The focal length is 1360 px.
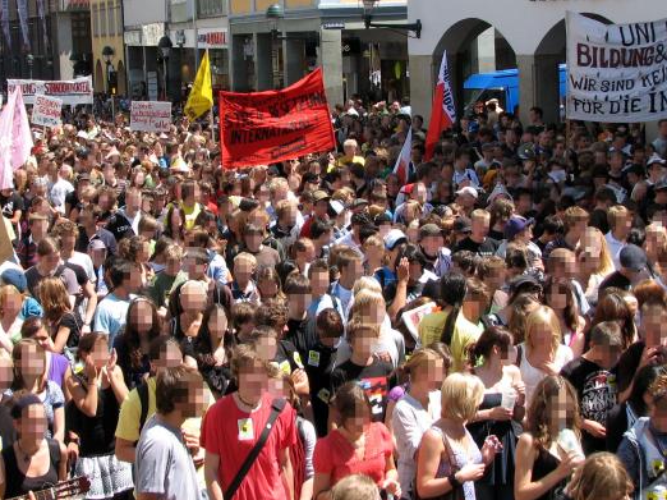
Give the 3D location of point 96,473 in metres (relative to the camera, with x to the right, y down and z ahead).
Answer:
(-1.41, 1.33, 8.07)

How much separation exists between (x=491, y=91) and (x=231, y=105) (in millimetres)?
14904

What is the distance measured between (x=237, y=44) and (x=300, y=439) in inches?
1418

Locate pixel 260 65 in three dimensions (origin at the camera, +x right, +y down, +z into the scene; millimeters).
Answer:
(-2153, -5400, 39643)

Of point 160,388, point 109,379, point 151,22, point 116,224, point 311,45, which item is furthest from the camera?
point 151,22

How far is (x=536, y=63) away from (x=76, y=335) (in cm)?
1492

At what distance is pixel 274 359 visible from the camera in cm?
753

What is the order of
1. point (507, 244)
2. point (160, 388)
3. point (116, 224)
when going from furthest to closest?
point (116, 224) > point (507, 244) > point (160, 388)

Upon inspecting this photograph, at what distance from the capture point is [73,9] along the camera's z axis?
244ft

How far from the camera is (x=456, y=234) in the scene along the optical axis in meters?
12.1

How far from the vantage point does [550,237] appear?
12084 mm

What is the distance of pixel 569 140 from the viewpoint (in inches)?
705

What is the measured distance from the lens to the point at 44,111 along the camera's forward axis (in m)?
25.7

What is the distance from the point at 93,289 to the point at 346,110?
17261mm

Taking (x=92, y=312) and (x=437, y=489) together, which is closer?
(x=437, y=489)

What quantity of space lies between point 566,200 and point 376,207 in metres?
2.09

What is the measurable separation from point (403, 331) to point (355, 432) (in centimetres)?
300

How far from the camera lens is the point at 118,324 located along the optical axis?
31.5 feet

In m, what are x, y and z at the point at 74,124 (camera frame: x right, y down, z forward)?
(-6.75, -3.26, 35.09)

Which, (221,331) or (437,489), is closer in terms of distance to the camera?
(437,489)

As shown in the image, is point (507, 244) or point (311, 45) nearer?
point (507, 244)

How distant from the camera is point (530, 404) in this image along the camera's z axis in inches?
264

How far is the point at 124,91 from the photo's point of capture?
2524 inches
